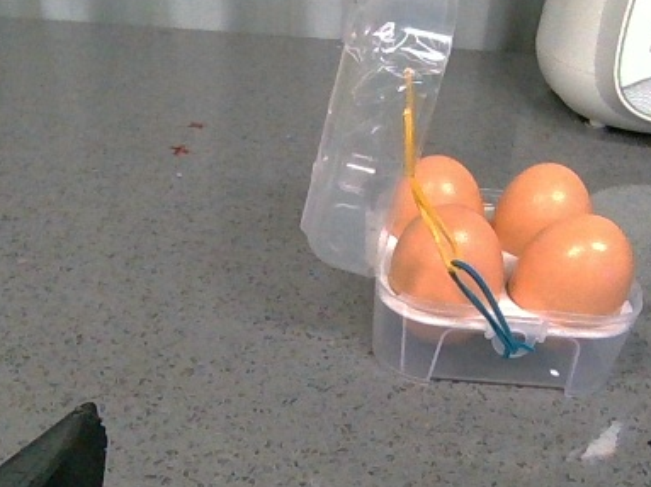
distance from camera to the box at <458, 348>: 9.7 in
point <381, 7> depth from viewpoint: 7.6 in
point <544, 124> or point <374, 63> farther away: point <544, 124>
